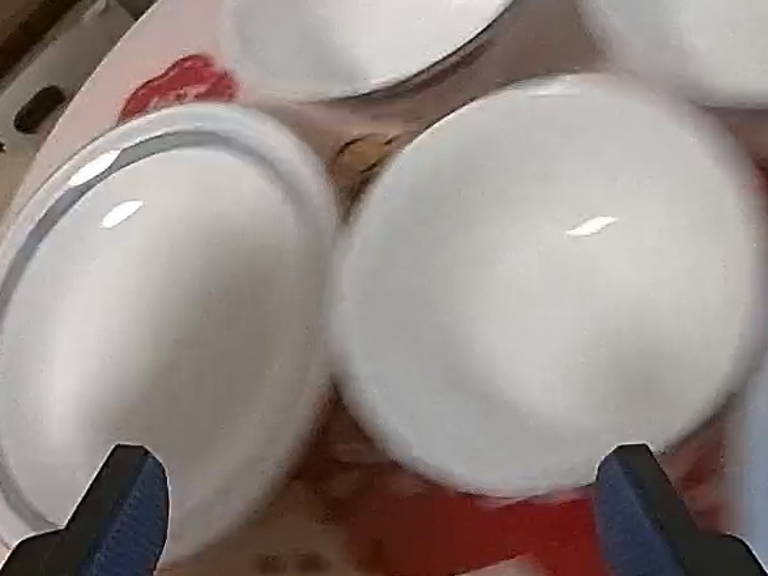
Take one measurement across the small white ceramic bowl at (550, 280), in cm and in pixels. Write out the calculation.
Actual size ≈ 12.3 cm
Opposite edges: (338, 374), (762, 193)
Size in pixels = sqrt((762 - 338)^2 + (374 - 193)^2) = 461 px
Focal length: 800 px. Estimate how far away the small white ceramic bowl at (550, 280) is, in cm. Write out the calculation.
Distance = focal length * actual size / size in pixels = 800 * 12.3 / 461 = 21.3 cm
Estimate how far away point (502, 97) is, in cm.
23.2
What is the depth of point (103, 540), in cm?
9.1
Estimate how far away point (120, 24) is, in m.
1.174
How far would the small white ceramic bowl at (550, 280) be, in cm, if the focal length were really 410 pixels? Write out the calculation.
Distance = focal length * actual size / size in pixels = 410 * 12.3 / 461 = 10.9 cm
